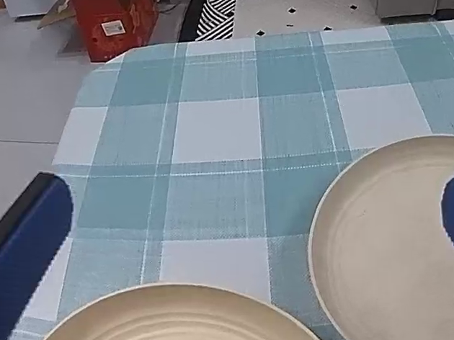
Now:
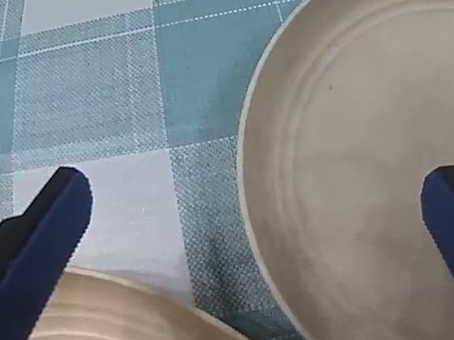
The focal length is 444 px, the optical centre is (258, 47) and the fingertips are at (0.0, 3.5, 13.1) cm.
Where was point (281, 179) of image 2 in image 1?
[332, 257]
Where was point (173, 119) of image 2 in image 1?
[271, 221]
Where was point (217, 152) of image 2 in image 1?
[296, 242]
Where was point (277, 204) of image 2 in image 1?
[329, 268]
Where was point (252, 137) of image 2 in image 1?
[318, 234]
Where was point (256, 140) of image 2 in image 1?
[320, 236]
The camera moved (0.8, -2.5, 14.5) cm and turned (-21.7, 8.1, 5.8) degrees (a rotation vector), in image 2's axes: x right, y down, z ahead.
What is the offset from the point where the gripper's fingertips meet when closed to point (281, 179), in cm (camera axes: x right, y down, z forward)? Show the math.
Same point in image 1: (332, 257)
Lens distortion: too large to triangulate
Depth ≈ 16.4 cm
Right of the camera = (x - centre x) * depth / focal length = (281 - 258) * 16.4 / 444 = 0.8 cm
Down from the camera = (y - centre y) * depth / focal length = (179 - 47) * 16.4 / 444 = 4.9 cm
From the fingertips = (right, down, depth) - fingertips = (0.8, 4.9, 16.4) - (0.0, 3.5, 13.1) = (0.8, 1.4, 3.3) cm
Would the fingertips close on that exact spot? no
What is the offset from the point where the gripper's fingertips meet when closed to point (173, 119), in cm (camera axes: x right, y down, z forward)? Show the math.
Same point in image 1: (271, 221)
Lens distortion: too large to triangulate
Depth ≈ 18.9 cm
Right of the camera = (x - centre x) * depth / focal length = (173 - 258) * 18.9 / 444 = -3.6 cm
Down from the camera = (y - centre y) * depth / focal length = (119 - 47) * 18.9 / 444 = 3.1 cm
From the fingertips = (right, down, depth) - fingertips = (-3.6, 3.1, 18.9) - (0.0, 3.5, 13.1) = (-3.6, -0.4, 5.8) cm
Would the fingertips close on that exact spot? no
